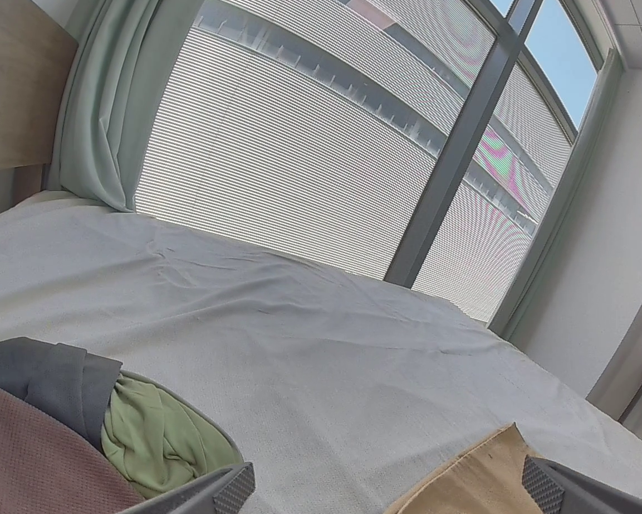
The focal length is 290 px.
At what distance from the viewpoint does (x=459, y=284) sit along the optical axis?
66.48 inches

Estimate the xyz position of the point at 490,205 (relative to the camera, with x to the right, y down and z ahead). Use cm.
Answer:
(101.4, -35.7, 159.1)

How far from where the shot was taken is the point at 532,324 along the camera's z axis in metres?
1.671

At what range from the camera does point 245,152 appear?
1114mm

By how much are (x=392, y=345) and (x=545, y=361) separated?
1712 millimetres

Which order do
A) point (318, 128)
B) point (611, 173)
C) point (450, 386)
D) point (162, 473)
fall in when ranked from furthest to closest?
point (611, 173) → point (318, 128) → point (450, 386) → point (162, 473)

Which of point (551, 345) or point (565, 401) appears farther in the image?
point (551, 345)

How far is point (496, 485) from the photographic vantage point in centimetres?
23.9

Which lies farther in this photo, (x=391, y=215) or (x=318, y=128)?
(x=391, y=215)

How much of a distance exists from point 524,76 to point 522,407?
6.482 ft

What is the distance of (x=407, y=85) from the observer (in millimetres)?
1297

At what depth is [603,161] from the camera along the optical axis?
1475 millimetres

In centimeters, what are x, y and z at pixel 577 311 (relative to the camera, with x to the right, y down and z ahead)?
(170.6, 28.9, 143.0)

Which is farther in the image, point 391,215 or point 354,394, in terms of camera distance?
point 391,215

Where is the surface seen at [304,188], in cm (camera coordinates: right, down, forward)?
(-7.3, -29.1, 125.8)

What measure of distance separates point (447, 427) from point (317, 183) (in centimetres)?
110.0

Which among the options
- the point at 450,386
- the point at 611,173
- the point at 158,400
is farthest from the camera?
the point at 611,173

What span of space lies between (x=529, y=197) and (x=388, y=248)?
45.14 inches

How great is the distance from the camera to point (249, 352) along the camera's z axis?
0.409 metres

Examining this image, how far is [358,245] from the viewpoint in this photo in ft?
4.782

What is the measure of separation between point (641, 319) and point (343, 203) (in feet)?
6.972

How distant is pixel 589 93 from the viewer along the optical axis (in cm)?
161.9

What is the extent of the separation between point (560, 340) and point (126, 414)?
2233 millimetres
